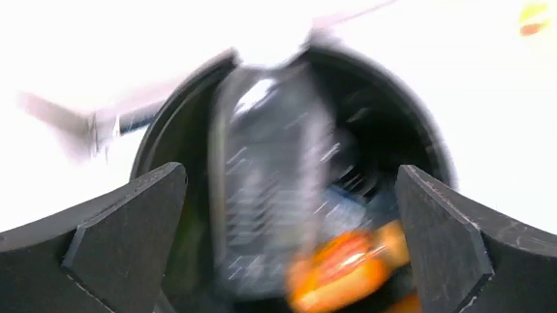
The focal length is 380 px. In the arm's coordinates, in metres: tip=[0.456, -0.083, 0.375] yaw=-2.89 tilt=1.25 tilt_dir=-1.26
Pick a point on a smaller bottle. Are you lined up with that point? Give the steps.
Smaller bottle: pixel (344, 266)
Spot straight below the gripper: (341, 233)
Gap right in the image ≈ 0.002 m
Gap up in the image ≈ -0.032 m
Image right, in the arm's axes = (cos(yaw), sin(yaw)) = (cos(-2.89), sin(-2.89)) = (-0.969, -0.249)
Image up, in the arm's axes = (-sin(yaw), cos(yaw)) = (0.249, -0.969)
Move = gap right · image right + gap up · image up = 0.002 · (-0.969, -0.249) + (-0.032) · (0.249, -0.969) = (-0.010, 0.031) m
Target = tip + move = (0.456, -0.083) + (-0.010, 0.031) = (0.446, -0.052) m
Distance to move = √((-0.010)² + 0.031²) = 0.033 m
Lined up (within 0.02 m)? 0.033 ≥ 0.02, so no
